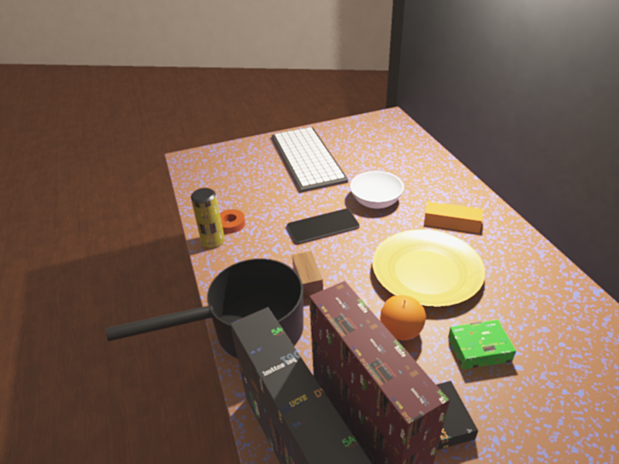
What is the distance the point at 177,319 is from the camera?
2.729 ft

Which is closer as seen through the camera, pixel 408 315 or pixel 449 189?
pixel 408 315

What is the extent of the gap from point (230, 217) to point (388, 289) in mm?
433

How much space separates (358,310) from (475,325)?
37.4 cm

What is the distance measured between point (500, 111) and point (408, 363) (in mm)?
805

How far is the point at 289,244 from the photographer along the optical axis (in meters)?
1.120

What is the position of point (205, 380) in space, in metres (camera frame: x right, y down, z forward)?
(-0.342, 0.489, 1.641)

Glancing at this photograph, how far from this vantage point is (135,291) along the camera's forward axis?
196.7 cm

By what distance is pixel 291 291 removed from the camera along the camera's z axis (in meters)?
0.965

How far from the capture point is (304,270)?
3.257 ft

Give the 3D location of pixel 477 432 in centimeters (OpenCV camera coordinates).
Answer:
(25.1, 30.0, 74.6)

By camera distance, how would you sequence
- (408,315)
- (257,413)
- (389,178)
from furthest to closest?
(389,178), (408,315), (257,413)

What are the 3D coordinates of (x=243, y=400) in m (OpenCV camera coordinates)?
(-0.109, 0.279, 0.824)

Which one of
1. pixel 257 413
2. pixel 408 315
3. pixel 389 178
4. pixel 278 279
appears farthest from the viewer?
pixel 389 178

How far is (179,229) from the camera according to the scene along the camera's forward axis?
7.397ft

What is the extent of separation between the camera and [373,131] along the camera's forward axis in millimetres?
1503

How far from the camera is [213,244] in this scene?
111.0 cm

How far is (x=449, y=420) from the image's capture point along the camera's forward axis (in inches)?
29.77

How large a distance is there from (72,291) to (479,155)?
1603mm

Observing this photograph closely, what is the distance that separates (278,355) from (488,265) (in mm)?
575

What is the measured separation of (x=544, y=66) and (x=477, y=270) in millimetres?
425

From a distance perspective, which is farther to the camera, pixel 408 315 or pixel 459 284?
pixel 459 284
